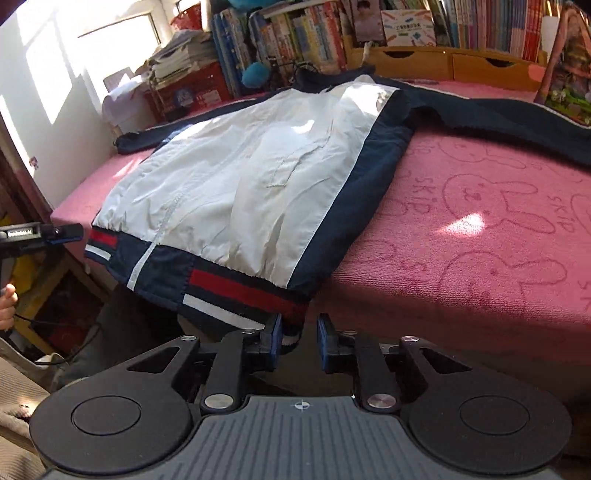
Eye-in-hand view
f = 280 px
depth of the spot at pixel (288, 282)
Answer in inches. approximately 6.8 inches
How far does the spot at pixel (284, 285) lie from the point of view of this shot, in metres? approximately 0.174 metres
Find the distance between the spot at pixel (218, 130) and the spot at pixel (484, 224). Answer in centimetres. approximately 40.3 centimetres
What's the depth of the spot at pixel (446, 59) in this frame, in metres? approximately 0.466 metres
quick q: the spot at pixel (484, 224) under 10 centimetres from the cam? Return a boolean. false
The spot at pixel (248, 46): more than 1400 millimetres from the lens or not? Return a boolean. false
